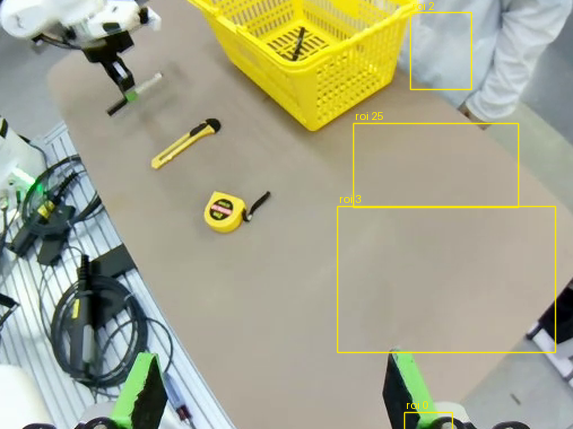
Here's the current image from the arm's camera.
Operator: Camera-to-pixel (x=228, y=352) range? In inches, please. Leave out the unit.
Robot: 21.2
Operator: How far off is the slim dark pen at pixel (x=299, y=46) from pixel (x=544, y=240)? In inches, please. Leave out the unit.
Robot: 22.9
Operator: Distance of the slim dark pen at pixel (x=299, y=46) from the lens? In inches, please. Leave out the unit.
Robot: 31.1
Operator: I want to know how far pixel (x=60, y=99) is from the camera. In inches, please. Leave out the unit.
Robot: 34.7
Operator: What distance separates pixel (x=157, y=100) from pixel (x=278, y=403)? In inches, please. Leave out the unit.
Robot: 24.6
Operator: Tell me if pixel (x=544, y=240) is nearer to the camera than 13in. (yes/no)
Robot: No.
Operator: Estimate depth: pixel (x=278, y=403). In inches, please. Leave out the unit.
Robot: 19.6
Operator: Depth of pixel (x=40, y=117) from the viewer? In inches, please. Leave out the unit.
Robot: 90.9
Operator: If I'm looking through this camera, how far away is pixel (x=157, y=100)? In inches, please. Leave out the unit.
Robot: 31.5
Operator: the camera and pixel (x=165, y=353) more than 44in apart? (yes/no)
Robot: No.
